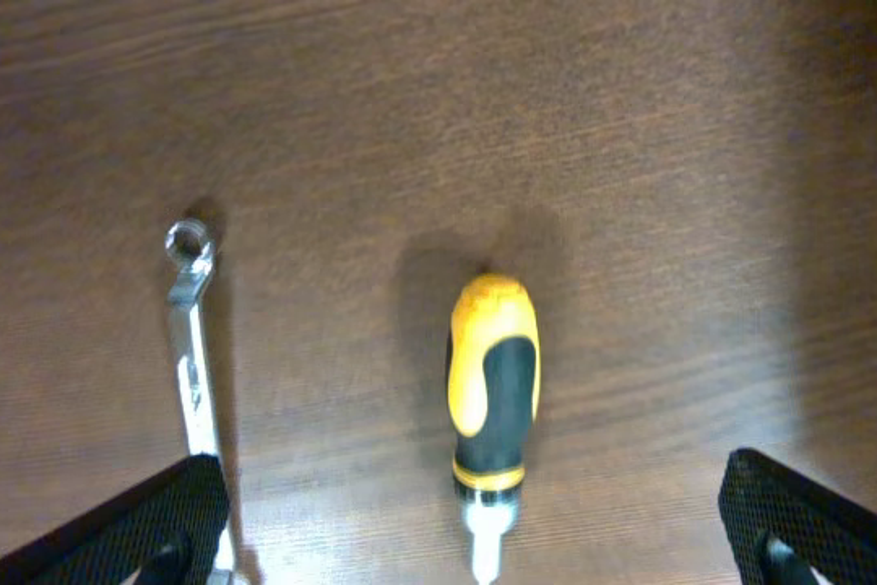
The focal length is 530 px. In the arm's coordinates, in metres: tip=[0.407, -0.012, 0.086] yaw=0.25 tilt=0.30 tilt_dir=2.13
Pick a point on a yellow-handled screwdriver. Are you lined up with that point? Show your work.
Yellow-handled screwdriver: at (492, 343)
Where the gripper would land: (493, 371)
Gap right in the image ~ -0.001 m
Gap up in the image ~ 0.008 m
Image right, in the arm's axes = (cos(yaw), sin(yaw)) = (cos(0.25), sin(0.25)) = (0.969, 0.247)
Image up, in the arm's axes = (-sin(yaw), cos(yaw)) = (-0.247, 0.969)
Move = gap right * image right + gap up * image up = -0.001 * (0.969, 0.247) + 0.008 * (-0.247, 0.969) = (-0.003, 0.008) m
Goal = tip + move = (0.407, -0.012) + (-0.003, 0.008) = (0.404, -0.004) m
Distance to move = sqrt((-0.003)**2 + 0.008**2) = 0.009 m
Lined up (within 0.02 m)? 0.009 < 0.02, so yes
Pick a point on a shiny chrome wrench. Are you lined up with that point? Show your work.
Shiny chrome wrench: at (189, 241)
Where the gripper would land: (493, 371)
Gap right in the image ~ -0.110 m
Gap up in the image ~ 0.035 m
Image right, in the arm's axes = (cos(yaw), sin(yaw)) = (cos(0.25), sin(0.25)) = (0.969, 0.247)
Image up, in the arm's axes = (-sin(yaw), cos(yaw)) = (-0.247, 0.969)
Move = gap right * image right + gap up * image up = -0.110 * (0.969, 0.247) + 0.035 * (-0.247, 0.969) = (-0.115, 0.007) m
Goal = tip + move = (0.407, -0.012) + (-0.115, 0.007) = (0.292, -0.005) m
Distance to move = sqrt((-0.115)**2 + 0.007**2) = 0.115 m
Lined up (within 0.02 m)? 0.115 >= 0.02, so no
